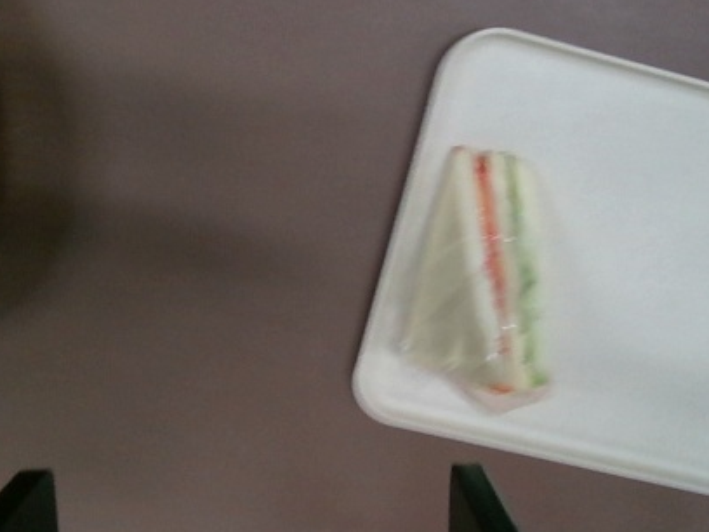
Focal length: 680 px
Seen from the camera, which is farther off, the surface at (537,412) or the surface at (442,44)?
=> the surface at (537,412)
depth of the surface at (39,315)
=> 453 millimeters
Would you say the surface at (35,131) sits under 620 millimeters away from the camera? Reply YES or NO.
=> YES
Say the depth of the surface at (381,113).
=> 407 millimeters
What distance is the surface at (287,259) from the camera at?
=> 439 millimeters
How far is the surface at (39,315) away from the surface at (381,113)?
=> 267 millimeters
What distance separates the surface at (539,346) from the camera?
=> 455 millimeters
